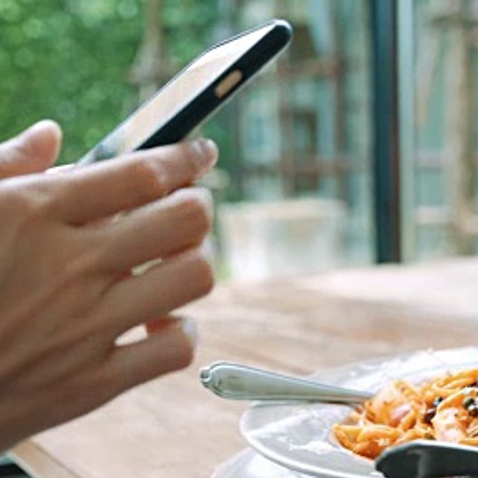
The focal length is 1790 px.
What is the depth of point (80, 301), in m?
0.577
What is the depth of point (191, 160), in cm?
60.8
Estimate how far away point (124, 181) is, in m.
0.580
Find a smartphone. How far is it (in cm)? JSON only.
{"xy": [194, 93], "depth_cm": 61.3}
